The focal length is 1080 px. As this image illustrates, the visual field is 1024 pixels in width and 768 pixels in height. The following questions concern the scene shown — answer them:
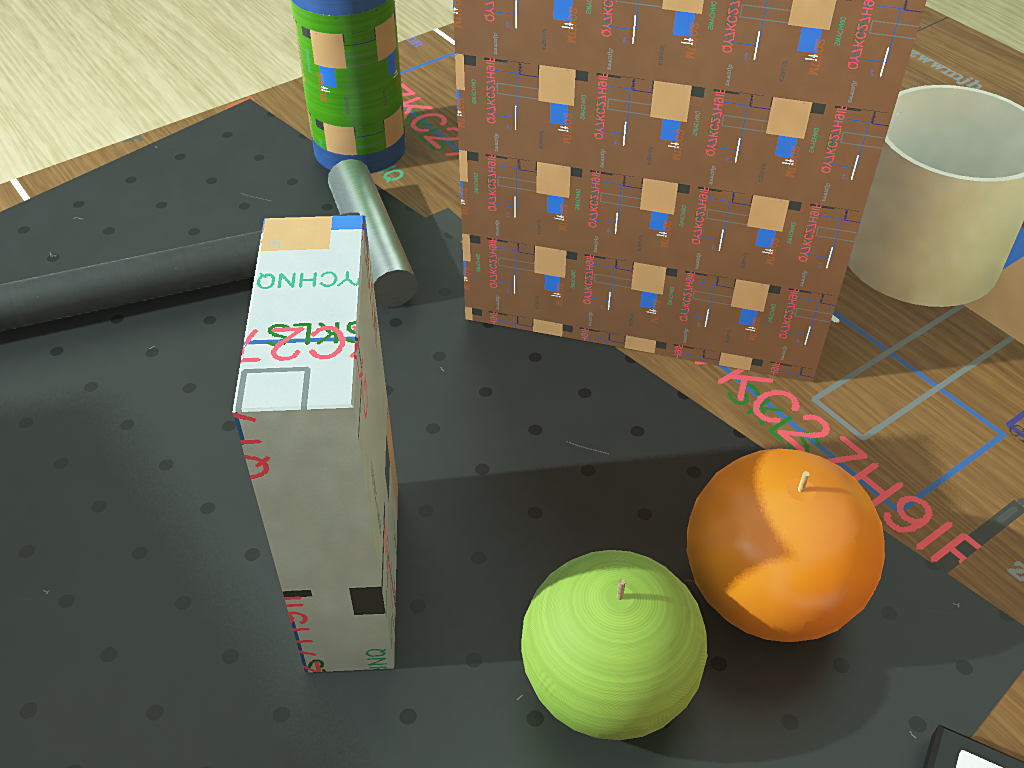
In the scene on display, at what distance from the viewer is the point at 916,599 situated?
47.9 cm

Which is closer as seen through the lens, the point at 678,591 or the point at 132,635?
the point at 678,591

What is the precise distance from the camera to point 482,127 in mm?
508

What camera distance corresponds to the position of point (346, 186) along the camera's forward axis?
0.646 meters

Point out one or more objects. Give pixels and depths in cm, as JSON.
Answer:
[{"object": "hammer", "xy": [206, 265], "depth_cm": 60.3}]

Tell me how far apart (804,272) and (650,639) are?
0.703 feet

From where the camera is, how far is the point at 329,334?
357 millimetres

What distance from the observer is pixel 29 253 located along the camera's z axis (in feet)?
2.105

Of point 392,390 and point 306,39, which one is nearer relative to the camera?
point 392,390

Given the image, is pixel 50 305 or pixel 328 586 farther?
pixel 50 305

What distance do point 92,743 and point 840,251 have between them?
0.390 meters

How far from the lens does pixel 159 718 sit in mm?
440

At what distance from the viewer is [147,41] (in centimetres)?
249.8

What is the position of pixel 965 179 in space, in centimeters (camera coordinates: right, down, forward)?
(23.1, -10.4, 55.0)

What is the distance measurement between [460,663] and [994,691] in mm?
223

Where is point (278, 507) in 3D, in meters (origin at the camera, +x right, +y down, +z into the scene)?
(-0.080, 0.042, 0.370)

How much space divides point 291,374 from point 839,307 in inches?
14.66

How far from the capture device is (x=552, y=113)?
493 millimetres
